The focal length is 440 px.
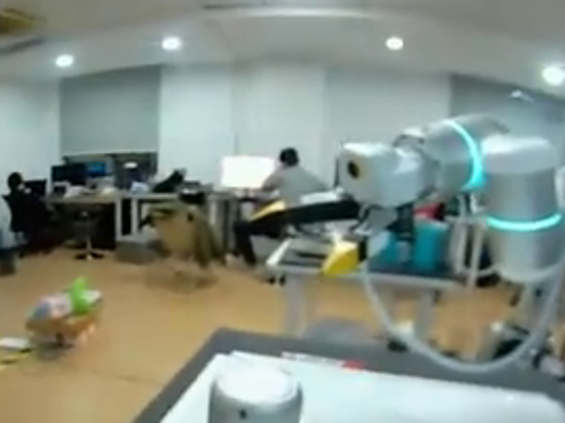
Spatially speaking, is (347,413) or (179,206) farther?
(179,206)

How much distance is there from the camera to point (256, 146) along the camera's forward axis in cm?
509.1

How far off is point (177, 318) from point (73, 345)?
0.816 m

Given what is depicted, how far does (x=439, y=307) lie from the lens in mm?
3726

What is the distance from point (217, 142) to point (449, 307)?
315.1 centimetres

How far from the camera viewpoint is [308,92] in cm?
498.2

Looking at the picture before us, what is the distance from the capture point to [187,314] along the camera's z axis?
3.136m

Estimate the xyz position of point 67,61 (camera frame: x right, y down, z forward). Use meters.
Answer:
(-2.496, -1.988, 4.754)

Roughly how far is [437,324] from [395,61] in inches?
118.33

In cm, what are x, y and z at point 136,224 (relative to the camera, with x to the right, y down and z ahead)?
(-170.9, 12.6, 499.6)

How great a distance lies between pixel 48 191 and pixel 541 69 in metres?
6.121

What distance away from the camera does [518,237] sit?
0.492m

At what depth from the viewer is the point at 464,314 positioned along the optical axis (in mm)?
3638

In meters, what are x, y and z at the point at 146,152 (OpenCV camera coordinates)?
(-1.664, -0.787, 5.333)

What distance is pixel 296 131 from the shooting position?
501.6 cm

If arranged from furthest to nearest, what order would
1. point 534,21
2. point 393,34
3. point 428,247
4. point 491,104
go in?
point 491,104
point 393,34
point 534,21
point 428,247

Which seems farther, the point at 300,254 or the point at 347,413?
the point at 300,254

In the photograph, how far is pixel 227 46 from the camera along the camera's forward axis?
4.759m

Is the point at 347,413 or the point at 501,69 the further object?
the point at 501,69

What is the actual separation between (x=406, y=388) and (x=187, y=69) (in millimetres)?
5173

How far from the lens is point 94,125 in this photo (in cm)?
545.1

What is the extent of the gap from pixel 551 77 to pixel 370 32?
2.175 meters

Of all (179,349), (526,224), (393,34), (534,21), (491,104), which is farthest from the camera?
(491,104)
